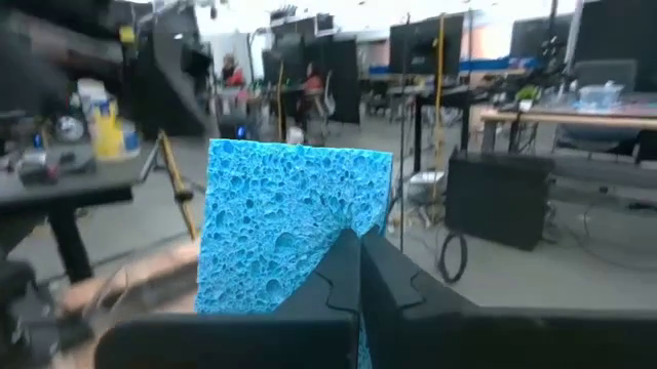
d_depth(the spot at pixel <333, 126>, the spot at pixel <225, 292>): 19.1 feet
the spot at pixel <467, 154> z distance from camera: 7.7 feet
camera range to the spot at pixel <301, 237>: 0.4 feet
